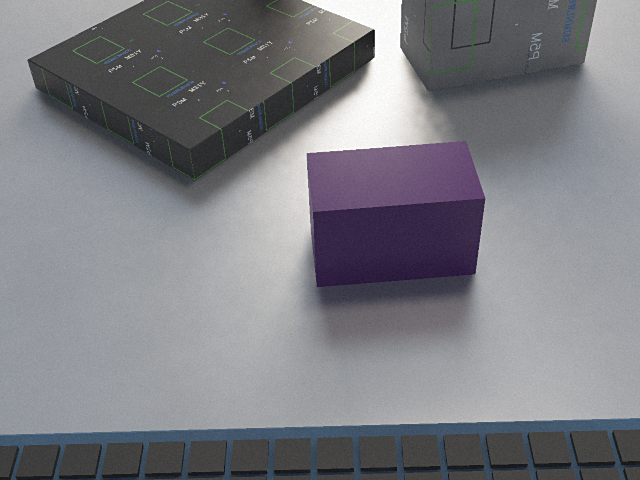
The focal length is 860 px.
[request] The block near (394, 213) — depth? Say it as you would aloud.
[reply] Eighteen inches
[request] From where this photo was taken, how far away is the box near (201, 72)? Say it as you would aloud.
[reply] Twenty-three inches
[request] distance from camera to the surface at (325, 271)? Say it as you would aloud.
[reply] Nineteen inches
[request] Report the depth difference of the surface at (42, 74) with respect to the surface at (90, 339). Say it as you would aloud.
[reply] Six inches
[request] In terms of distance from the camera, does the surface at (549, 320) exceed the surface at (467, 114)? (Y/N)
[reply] N
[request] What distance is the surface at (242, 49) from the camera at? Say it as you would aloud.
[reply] Twenty-four inches
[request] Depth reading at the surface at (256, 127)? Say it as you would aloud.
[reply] Twenty-three inches
